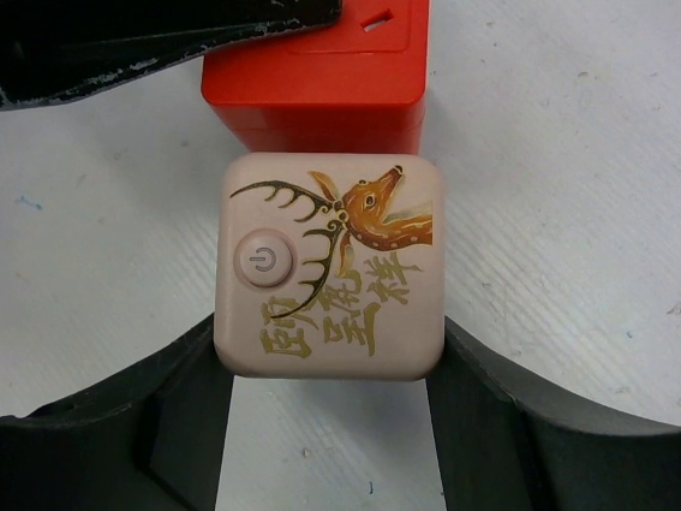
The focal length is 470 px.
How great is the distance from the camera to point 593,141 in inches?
7.57

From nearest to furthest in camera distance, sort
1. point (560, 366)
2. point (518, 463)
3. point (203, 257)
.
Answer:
point (518, 463)
point (560, 366)
point (203, 257)

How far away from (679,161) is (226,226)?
7.04 inches

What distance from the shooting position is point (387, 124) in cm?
12.6

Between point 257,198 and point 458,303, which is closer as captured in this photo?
point 257,198

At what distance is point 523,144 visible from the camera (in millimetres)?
197

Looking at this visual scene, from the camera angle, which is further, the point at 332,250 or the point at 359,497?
the point at 359,497

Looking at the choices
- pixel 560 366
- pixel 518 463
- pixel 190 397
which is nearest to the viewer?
pixel 518 463

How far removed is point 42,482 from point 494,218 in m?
0.18

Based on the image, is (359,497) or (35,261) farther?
(35,261)

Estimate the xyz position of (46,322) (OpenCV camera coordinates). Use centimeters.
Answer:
(-14.5, 3.3, 22.8)

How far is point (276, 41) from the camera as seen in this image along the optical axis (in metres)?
0.12

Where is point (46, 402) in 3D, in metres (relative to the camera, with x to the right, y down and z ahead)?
(-0.143, 0.071, 0.225)

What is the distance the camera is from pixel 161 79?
229 mm

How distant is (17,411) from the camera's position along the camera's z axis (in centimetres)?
22.7

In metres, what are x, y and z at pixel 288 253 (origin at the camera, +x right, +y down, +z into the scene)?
(-0.012, -0.001, 0.112)

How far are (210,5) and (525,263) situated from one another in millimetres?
148

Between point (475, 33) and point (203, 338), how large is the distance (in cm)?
17.2

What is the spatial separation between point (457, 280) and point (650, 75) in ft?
0.37

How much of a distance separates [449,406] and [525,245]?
103 millimetres

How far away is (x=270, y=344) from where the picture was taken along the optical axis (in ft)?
0.36

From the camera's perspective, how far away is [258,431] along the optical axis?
0.674 feet

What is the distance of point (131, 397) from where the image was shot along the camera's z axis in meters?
0.08
